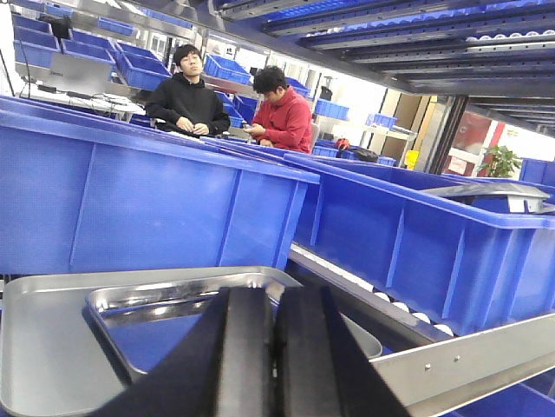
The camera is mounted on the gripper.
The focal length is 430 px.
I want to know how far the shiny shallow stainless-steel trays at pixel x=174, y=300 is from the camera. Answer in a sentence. The camera sees the shiny shallow stainless-steel trays at pixel x=174, y=300 at a depth of 508 mm.
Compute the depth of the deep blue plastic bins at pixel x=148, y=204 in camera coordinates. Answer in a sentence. From where the picture was taken, the deep blue plastic bins at pixel x=148, y=204 are about 522 mm away.
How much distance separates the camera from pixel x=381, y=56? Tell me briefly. The distance between the lens and pixel x=381, y=56 is 1320 mm.
